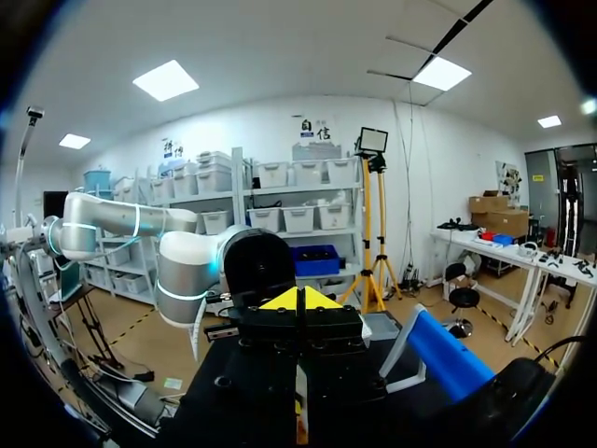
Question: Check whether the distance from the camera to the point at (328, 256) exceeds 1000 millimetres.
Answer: yes

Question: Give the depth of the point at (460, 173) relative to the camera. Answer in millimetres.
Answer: around 2327 millimetres

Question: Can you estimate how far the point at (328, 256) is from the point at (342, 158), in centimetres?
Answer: around 118.0 centimetres

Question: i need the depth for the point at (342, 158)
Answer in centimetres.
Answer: around 229.6 centimetres

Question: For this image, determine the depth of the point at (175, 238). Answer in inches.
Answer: around 10.8 inches

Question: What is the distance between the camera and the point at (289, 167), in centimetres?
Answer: around 204.1 centimetres

